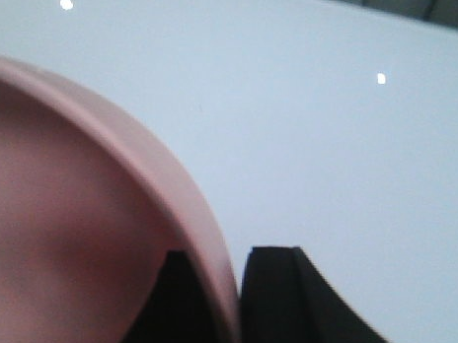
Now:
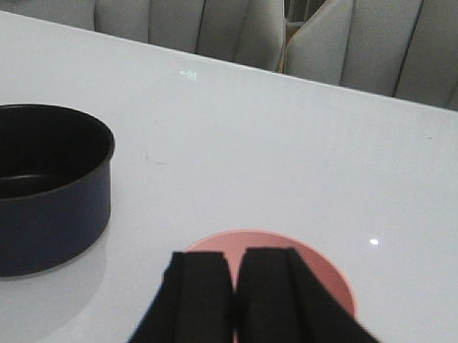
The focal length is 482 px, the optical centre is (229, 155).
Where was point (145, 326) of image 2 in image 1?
on the gripper
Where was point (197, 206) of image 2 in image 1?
hidden
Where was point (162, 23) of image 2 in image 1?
out of view
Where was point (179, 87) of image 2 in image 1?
[149, 42]
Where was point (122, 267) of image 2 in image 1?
out of view
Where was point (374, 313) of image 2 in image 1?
out of view
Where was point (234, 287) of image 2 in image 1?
on the gripper
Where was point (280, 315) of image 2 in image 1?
on the gripper
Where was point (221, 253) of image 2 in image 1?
on the gripper
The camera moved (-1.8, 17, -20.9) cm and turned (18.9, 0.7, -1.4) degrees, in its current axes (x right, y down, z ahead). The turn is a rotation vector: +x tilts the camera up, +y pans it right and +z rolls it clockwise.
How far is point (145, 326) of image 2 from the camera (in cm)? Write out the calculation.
Same point in image 1: it moves with the camera, so can't triangulate
Depth by eye: about 8.8 cm
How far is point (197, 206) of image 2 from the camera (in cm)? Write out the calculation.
Same point in image 1: hidden, so can't triangulate
Depth by eye: about 52.0 cm
